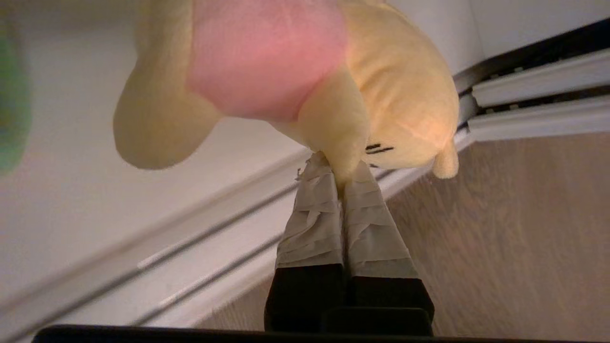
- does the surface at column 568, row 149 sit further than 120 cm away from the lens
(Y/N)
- N.
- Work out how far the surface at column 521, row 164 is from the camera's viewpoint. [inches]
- 23.0 in.
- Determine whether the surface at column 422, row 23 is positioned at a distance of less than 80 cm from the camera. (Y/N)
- Y.
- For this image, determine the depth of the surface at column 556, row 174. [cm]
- 63.9 cm.
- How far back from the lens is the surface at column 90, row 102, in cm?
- 22.8 cm.
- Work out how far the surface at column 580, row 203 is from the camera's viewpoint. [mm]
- 680 mm.
